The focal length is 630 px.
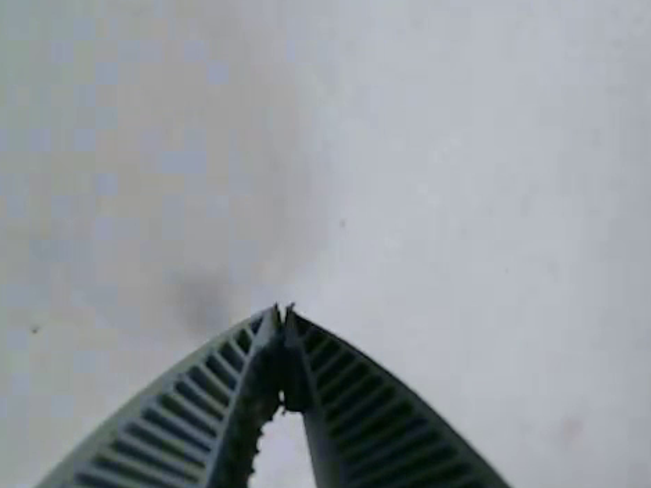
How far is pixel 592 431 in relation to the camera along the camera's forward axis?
15.2 centimetres

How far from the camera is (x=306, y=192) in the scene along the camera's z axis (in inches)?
5.14

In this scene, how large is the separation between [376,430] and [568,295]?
69 mm

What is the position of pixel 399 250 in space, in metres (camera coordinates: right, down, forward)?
(0.016, 0.001, 0.136)

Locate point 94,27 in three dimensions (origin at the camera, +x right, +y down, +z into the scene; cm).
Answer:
(-4.4, -4.1, 11.8)

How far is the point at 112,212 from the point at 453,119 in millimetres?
73

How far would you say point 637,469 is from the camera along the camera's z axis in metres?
0.156

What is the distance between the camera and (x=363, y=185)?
13.2 centimetres

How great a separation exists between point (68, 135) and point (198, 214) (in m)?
0.029

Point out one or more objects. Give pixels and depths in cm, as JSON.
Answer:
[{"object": "bare white worktop", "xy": [497, 93], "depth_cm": 13.4}]

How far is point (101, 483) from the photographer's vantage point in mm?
86

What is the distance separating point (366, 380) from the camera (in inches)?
4.11

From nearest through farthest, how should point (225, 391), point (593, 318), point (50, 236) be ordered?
point (225, 391)
point (50, 236)
point (593, 318)

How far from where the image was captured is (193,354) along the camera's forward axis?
0.109 m

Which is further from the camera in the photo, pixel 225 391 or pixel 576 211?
pixel 576 211

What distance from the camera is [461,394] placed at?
5.68 inches

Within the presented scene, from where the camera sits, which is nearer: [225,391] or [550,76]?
[225,391]

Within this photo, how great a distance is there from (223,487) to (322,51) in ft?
0.269
